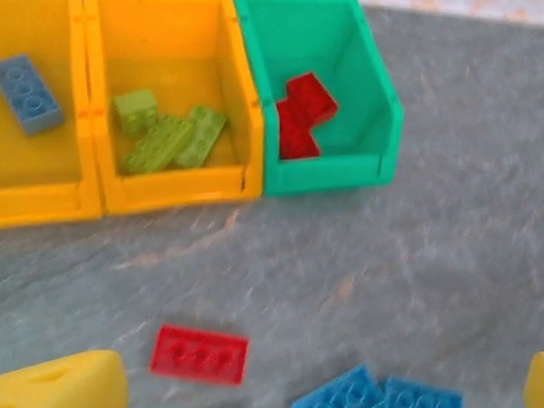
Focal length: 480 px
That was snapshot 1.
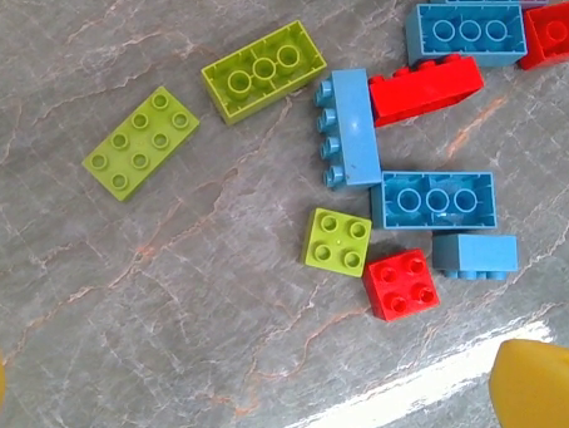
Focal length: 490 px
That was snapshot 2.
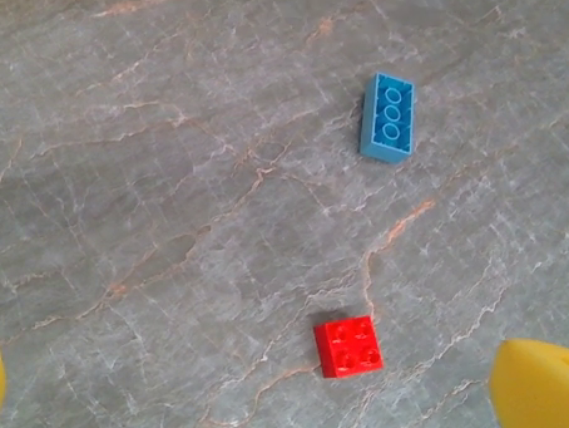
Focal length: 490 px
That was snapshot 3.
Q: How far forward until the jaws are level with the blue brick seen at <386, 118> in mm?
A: 279 millimeters
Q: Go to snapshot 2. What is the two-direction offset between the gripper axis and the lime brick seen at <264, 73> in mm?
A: Right: 10 millimeters / up: 2 millimeters
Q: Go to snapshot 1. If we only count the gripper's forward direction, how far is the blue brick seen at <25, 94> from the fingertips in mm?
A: 315 millimeters
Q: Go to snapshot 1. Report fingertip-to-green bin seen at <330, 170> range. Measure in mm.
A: 322 millimeters
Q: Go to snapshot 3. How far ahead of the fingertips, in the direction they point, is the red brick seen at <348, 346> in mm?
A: 154 millimeters
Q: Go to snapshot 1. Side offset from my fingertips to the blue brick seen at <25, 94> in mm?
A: Left: 245 millimeters
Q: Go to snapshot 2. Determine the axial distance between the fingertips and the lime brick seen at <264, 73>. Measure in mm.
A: 217 millimeters
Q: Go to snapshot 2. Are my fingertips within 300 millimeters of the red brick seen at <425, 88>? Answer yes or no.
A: Yes
